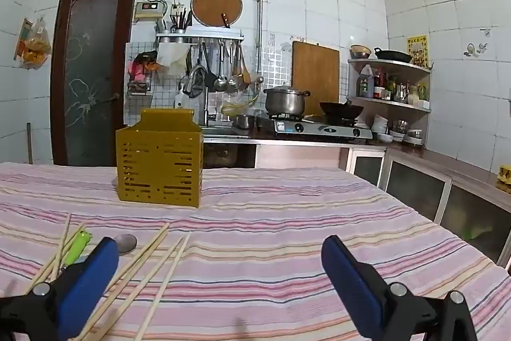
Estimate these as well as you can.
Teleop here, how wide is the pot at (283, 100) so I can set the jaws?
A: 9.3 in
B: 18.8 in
A
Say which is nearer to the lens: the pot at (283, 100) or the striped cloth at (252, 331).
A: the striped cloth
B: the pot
A
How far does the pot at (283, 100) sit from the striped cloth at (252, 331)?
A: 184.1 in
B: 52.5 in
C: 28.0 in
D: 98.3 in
B
